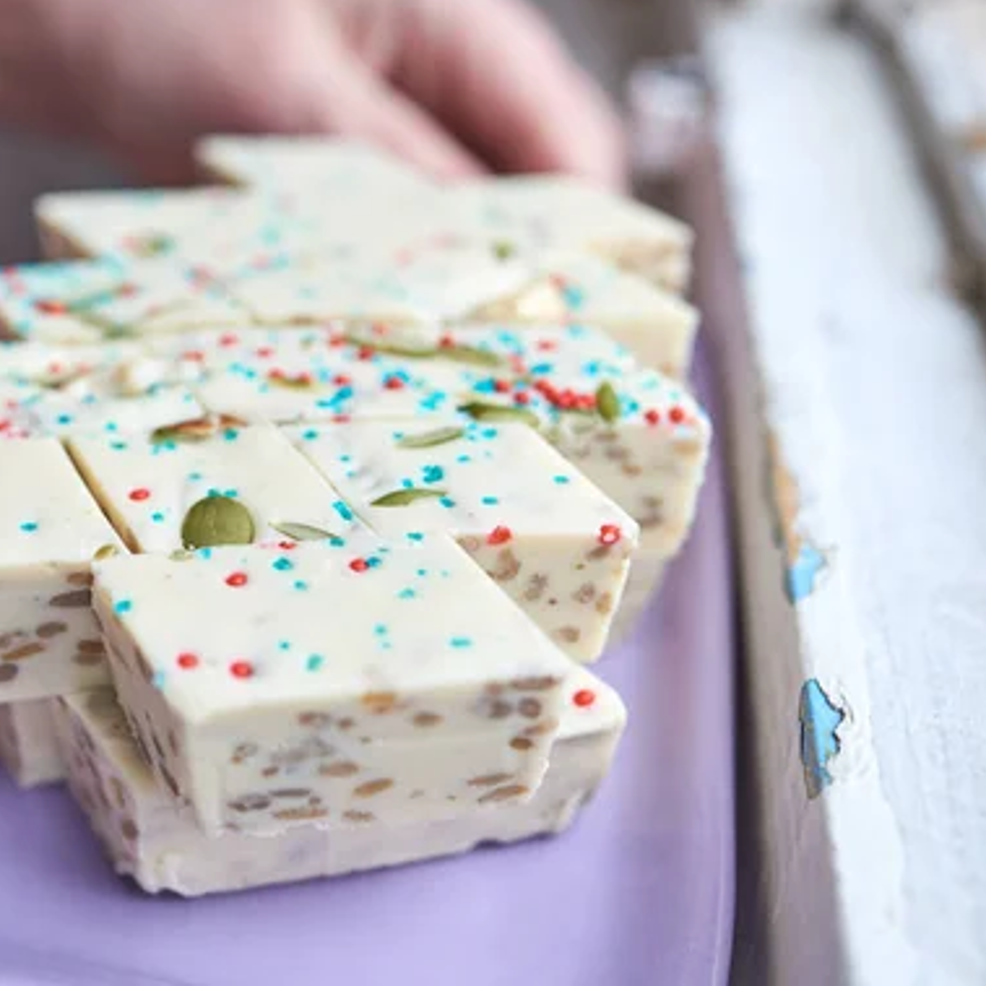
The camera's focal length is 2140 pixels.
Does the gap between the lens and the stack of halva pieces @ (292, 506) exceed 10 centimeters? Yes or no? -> Yes
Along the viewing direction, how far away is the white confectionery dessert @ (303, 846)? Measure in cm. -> 22.9
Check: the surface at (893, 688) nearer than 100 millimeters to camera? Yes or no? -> No
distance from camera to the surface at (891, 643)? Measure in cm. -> 22.8
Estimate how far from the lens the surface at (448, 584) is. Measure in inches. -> 8.5
